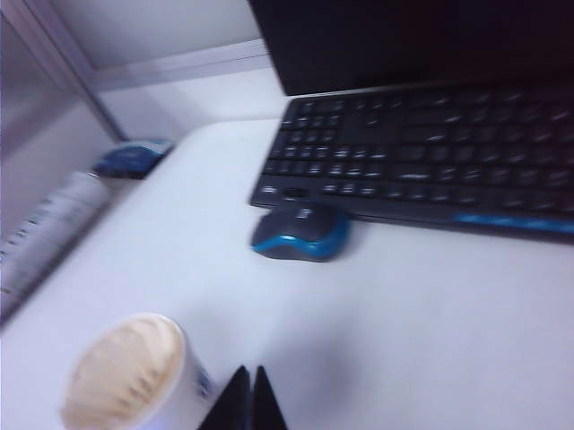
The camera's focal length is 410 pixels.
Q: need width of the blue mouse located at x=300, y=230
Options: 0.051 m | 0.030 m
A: 0.051 m
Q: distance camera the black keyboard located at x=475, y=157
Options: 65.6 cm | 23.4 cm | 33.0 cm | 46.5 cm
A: 33.0 cm
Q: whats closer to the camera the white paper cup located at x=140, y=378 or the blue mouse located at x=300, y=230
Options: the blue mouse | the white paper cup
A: the white paper cup
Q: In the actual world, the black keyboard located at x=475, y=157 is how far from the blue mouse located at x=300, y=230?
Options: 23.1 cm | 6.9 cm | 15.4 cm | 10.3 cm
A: 15.4 cm
